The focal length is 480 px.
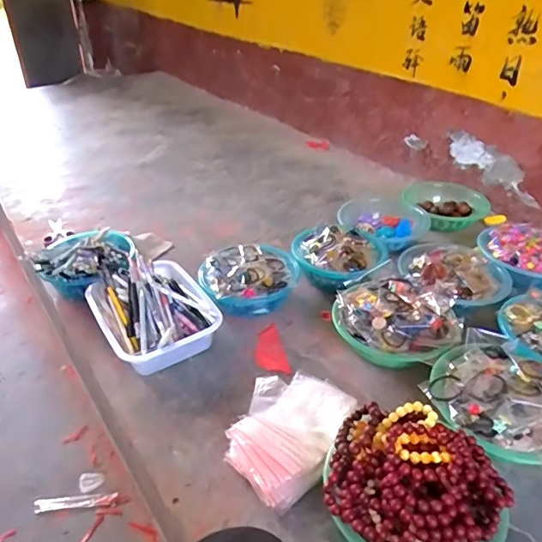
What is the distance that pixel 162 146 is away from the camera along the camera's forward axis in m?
1.996

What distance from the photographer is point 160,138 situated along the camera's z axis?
201.4cm

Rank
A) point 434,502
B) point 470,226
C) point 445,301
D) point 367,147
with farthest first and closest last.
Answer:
point 367,147 > point 470,226 > point 445,301 > point 434,502

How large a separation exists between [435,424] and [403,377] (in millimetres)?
272

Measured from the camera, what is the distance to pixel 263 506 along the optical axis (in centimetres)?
71.5

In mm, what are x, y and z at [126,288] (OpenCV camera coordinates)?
(-306, 37, 1020)

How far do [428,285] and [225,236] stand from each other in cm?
59.4

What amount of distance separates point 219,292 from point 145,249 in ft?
1.408

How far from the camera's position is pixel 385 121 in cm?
167.8

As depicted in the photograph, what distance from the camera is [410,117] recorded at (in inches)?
62.50

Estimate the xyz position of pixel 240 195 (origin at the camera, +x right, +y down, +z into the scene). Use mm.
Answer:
(-104, -256, 1644)

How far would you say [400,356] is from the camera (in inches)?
35.39

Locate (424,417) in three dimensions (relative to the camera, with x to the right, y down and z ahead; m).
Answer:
(0.217, 0.206, 0.678)

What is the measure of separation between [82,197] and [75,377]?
70.0 centimetres

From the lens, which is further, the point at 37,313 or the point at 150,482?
the point at 37,313

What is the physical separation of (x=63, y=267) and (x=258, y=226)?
1.794 ft

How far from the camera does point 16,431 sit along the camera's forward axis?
42.47 inches

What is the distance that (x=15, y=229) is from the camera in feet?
4.968

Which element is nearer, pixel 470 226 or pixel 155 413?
pixel 155 413

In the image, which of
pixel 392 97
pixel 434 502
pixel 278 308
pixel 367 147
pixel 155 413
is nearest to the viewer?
pixel 434 502

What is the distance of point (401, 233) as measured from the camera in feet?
4.297

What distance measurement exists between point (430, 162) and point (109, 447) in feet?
4.209

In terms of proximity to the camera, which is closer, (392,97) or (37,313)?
(37,313)
